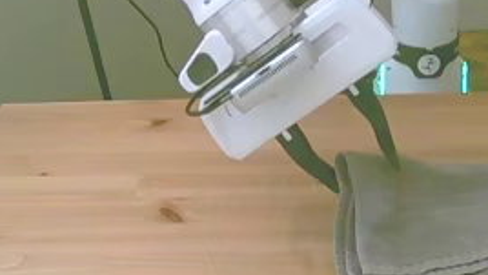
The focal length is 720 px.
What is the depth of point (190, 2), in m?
0.644
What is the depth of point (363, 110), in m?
0.681
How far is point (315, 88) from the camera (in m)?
0.671
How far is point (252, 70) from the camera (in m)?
0.668
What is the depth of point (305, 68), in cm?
66.6
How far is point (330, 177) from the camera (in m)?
0.720
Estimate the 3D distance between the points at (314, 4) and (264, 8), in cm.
5.1
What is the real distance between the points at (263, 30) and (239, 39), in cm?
2.3
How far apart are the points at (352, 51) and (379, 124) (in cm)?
7.7
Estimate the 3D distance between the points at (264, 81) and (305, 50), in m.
0.049
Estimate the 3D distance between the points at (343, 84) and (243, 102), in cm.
9.7
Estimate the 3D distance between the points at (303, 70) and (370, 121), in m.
0.081
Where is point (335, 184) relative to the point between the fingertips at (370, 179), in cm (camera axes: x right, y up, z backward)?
-3.4, -0.6, -0.4
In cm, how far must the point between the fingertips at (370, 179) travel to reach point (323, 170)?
4.8
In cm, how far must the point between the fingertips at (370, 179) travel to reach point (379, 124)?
6.3
